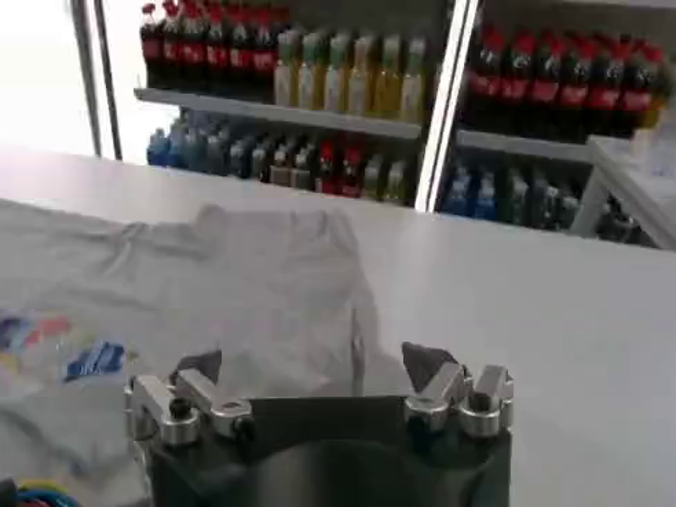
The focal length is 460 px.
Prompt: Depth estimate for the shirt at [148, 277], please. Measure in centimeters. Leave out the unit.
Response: 41.0

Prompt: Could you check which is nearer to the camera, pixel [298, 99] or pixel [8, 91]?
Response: pixel [298, 99]

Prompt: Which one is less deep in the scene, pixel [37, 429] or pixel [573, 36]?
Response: pixel [37, 429]

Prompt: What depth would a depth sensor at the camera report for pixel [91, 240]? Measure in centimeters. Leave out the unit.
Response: 45.6

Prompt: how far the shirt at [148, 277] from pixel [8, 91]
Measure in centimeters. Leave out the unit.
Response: 255.2

